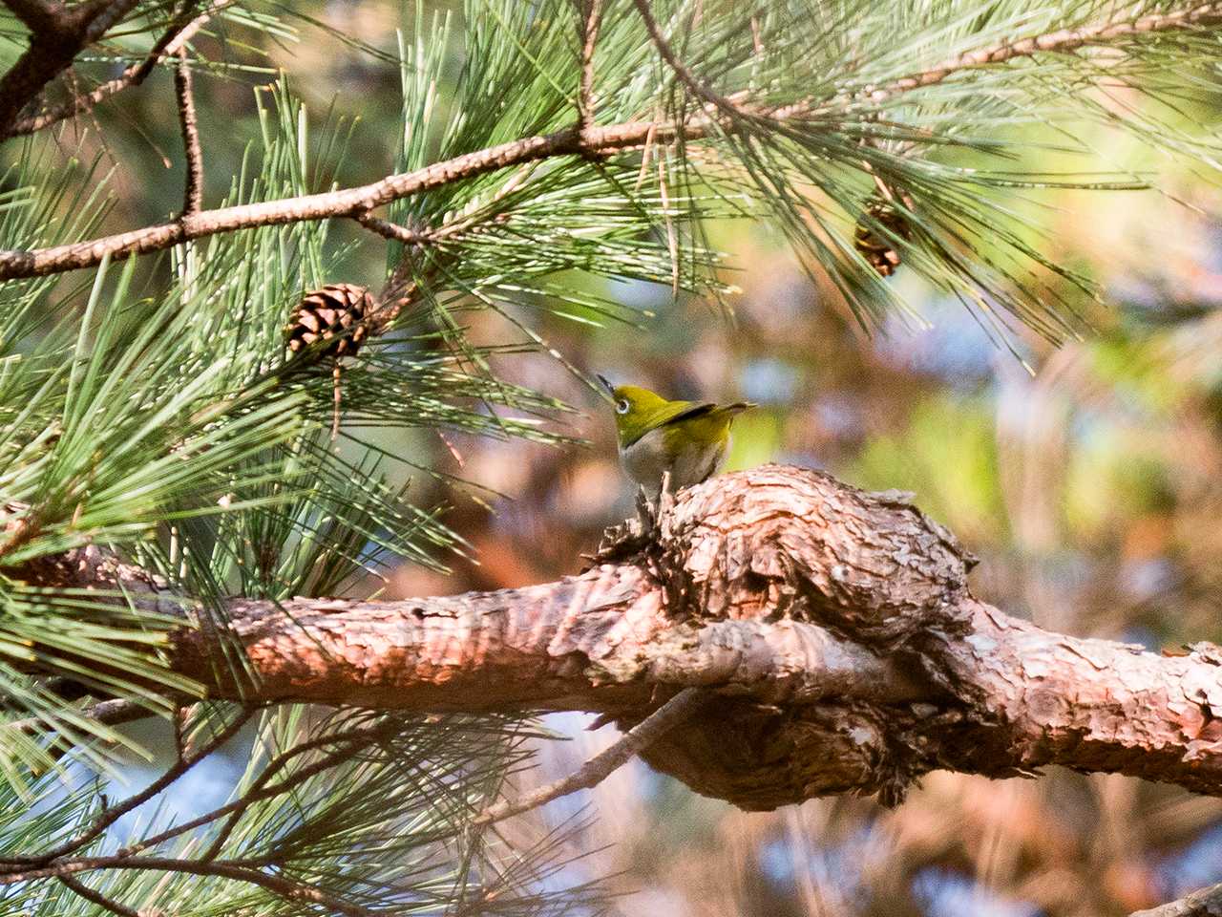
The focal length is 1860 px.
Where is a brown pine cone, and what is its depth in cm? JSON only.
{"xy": [331, 319], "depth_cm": 92.0}
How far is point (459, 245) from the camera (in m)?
0.944
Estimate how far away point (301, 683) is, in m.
0.864
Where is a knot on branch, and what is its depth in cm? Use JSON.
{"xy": [811, 555], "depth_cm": 97.2}
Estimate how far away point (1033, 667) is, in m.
0.981
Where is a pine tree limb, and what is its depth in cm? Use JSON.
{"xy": [760, 637], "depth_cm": 91.0}
